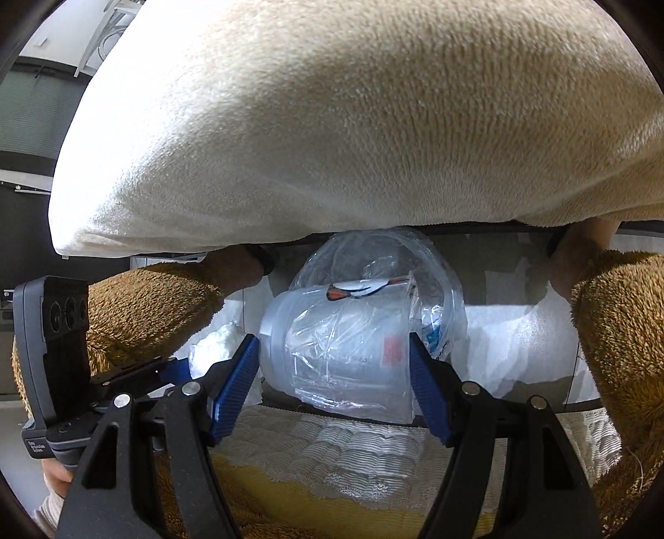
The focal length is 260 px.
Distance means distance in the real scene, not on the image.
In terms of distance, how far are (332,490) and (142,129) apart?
35.7 centimetres

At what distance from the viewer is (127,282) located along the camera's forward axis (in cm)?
27.2

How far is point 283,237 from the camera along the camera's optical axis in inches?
7.84

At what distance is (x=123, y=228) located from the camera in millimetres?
147

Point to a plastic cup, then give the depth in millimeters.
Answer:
(332, 348), 94 millimeters

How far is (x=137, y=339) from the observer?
0.796ft

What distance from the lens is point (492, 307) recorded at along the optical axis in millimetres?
382

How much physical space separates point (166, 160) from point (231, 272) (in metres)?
0.392

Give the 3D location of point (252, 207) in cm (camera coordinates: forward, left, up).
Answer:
(12.9, 4.1, 3.6)

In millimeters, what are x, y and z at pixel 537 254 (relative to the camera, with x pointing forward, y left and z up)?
(336, -368, 37)

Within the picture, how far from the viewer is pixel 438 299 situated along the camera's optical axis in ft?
1.282

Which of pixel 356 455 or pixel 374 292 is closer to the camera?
pixel 374 292

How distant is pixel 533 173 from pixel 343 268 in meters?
0.341

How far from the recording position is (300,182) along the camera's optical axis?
0.101m

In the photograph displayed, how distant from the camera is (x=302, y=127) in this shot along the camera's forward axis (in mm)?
65

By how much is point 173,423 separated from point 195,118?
0.299 feet

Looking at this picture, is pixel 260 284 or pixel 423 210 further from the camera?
pixel 260 284

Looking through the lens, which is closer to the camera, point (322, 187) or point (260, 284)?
point (322, 187)
